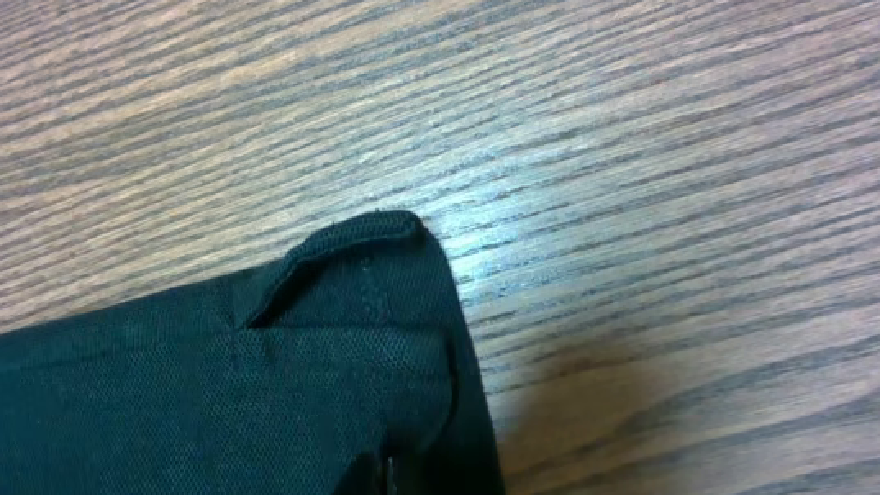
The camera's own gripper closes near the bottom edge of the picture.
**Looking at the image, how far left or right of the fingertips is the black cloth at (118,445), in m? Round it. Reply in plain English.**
Centering the tool tip on the black cloth at (118,445) calls for a sideways translation of 0.06m left.

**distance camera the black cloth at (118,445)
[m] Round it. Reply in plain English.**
In this image, the depth of the black cloth at (118,445) is roughly 0.12m.

